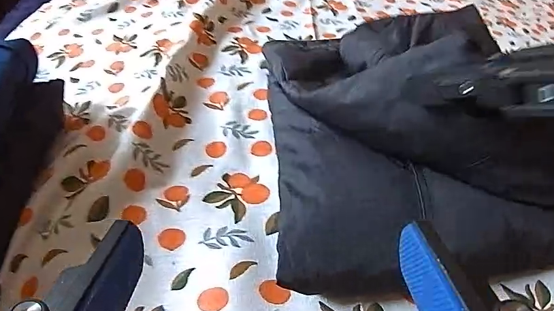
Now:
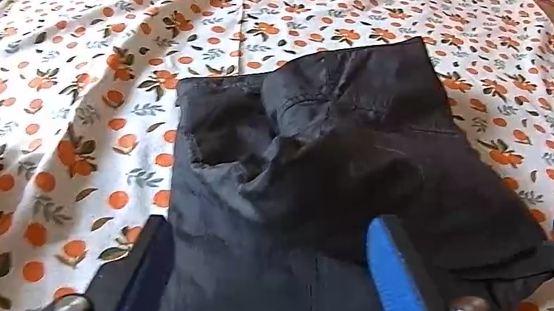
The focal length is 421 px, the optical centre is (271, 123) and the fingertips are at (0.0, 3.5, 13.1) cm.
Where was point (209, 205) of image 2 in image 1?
[321, 139]
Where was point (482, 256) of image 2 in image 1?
out of view
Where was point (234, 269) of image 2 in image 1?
[352, 197]
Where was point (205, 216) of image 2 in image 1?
[319, 150]
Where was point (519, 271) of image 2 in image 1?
out of view
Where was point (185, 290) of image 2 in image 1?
[310, 216]
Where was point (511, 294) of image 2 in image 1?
out of view
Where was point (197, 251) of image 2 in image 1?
[313, 181]
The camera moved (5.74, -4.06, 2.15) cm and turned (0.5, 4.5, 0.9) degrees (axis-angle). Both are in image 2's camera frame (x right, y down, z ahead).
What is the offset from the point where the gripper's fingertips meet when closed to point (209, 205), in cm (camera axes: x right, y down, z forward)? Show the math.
Same point in image 1: (321, 139)
Lens distortion: small
Corrected for the turn = (321, 139) rotated by (-0.5, -4.5, -0.9) degrees = (288, 142)
Shift in x = 288 - 209 = 79 px
Pixels from centre = 288 - 271 = 17 px
Depth = (focal length · move right - pixels from centre · move ahead) / shift = (421 · 5.74 - 17 · 2.15) / 79 = (2416.54 - 36.55) / 79 = 2379.99 / 79 = 30.1 cm
Right of the camera ≈ -4.5 cm
Down from the camera ≈ 6.0 cm
From the fingertips = (right, down, depth) - fingertips = (-4.5, 6.0, 30.1) - (0.0, 3.5, 13.1) = (-4.5, 2.5, 17.0) cm
Between the fingers? no
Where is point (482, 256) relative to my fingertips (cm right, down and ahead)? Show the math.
Same point in image 1: out of view, so can't triangulate
Estimated depth ≈ 25.0 cm
Right of the camera ≈ 14.3 cm
Down from the camera ≈ 9.1 cm
From the fingertips = (right, down, depth) - fingertips = (14.3, 9.1, 25.0) - (0.0, 3.5, 13.1) = (14.3, 5.6, 11.9) cm
Between the fingers? no
